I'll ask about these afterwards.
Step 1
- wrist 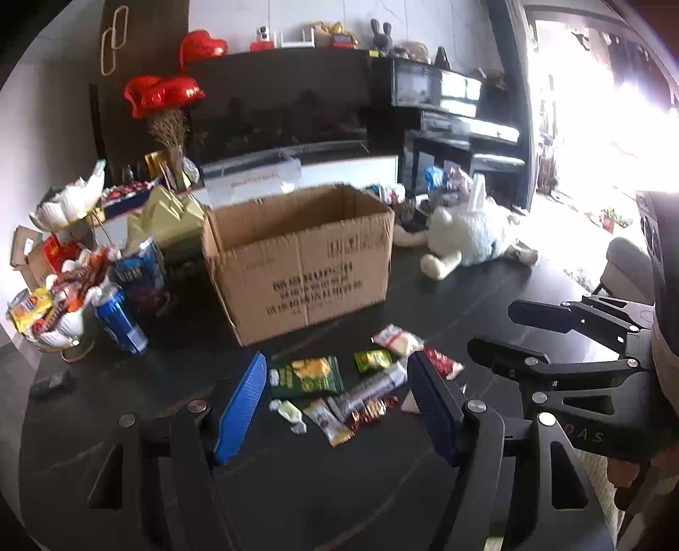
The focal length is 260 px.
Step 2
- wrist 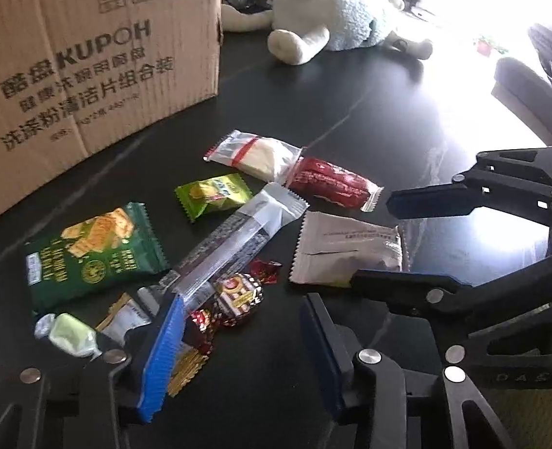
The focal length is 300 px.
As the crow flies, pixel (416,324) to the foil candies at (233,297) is 4.5 inches.
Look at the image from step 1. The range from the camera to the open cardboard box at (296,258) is 11.4 inches.
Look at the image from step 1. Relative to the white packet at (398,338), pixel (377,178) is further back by 47.2 inches.
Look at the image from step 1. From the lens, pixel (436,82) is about 53.0 inches away.
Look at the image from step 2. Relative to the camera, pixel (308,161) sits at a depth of 7.9 inches.
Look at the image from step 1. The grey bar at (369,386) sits 11.0 inches from the camera.
